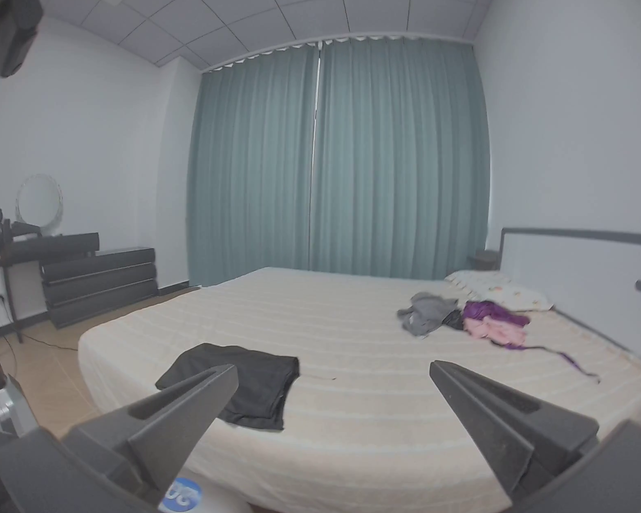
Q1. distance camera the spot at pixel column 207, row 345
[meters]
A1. 0.561 meters.

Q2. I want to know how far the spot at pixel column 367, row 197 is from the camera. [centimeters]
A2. 187.4 centimeters.

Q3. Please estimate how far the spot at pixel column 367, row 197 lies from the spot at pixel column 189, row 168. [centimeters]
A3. 220.2 centimeters.

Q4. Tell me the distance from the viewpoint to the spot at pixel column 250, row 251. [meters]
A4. 2.234 meters.

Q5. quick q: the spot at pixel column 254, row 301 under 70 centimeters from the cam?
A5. No.

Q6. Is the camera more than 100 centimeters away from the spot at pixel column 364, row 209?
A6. Yes.

